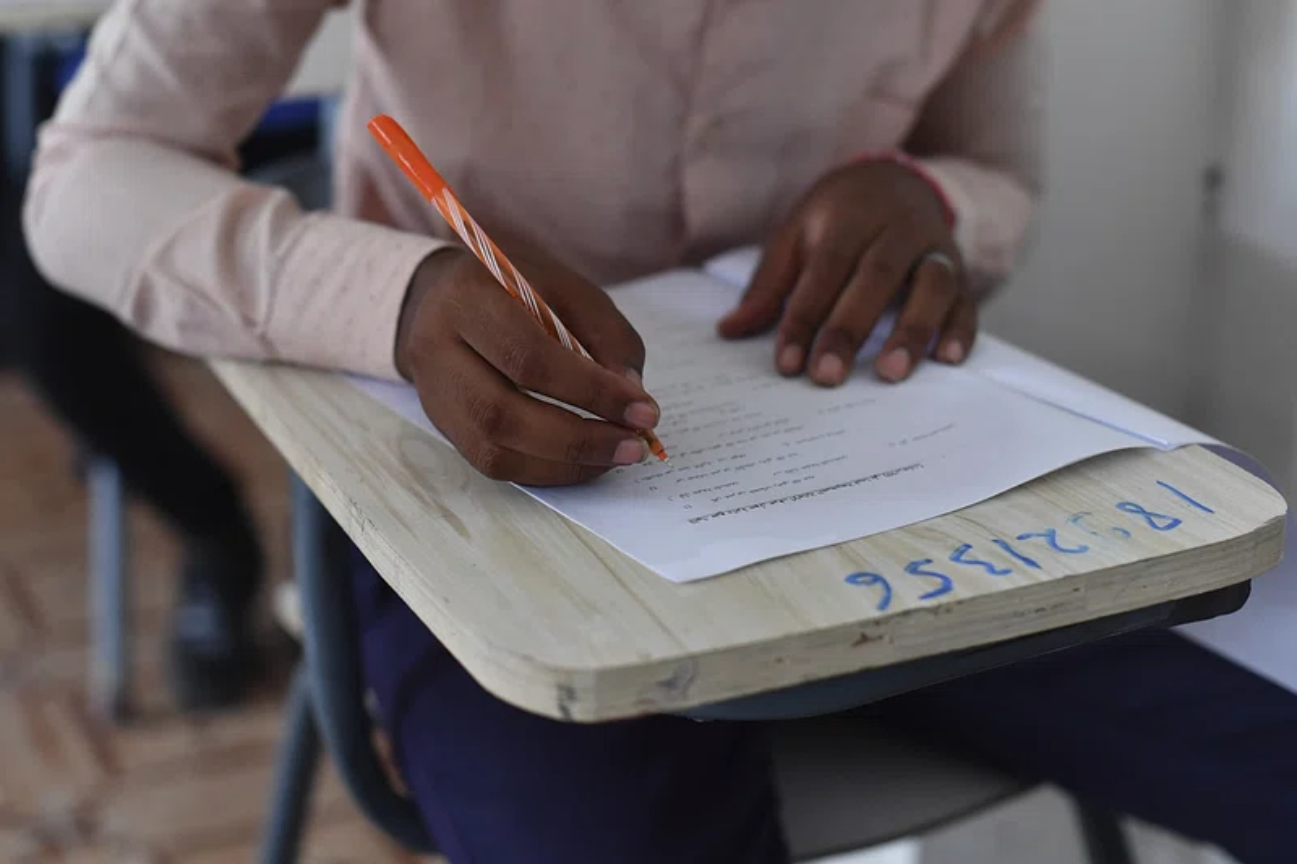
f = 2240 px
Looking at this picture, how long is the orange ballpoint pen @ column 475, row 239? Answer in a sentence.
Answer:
Measured end to end, the orange ballpoint pen @ column 475, row 239 is approximately 5.4 inches.
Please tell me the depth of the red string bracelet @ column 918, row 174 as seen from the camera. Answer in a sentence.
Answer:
From where the picture was taken, the red string bracelet @ column 918, row 174 is about 34.4 inches away.
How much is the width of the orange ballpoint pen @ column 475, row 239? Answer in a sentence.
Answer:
The breadth of the orange ballpoint pen @ column 475, row 239 is about 0.3 inches.
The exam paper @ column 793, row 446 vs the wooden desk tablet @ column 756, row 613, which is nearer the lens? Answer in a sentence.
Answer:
The exam paper @ column 793, row 446 and the wooden desk tablet @ column 756, row 613 differ in depth, and the closer of them is the wooden desk tablet.
